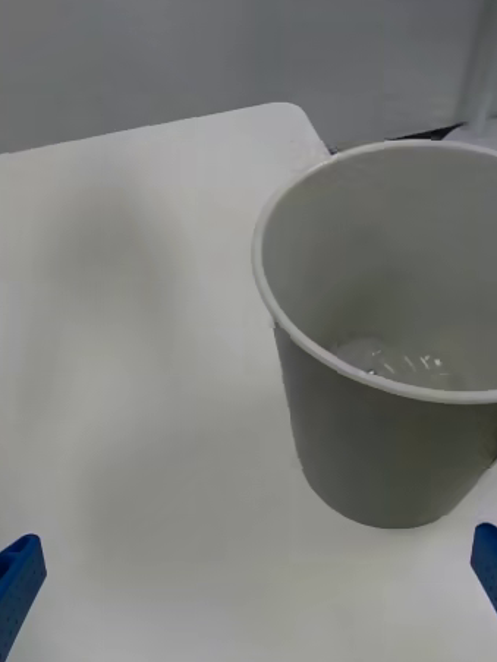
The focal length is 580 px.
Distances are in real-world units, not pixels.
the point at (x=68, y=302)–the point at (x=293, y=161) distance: 35 centimetres.
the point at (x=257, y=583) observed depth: 43 centimetres.
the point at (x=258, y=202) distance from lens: 73 centimetres.
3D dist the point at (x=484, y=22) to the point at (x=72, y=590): 199 centimetres.
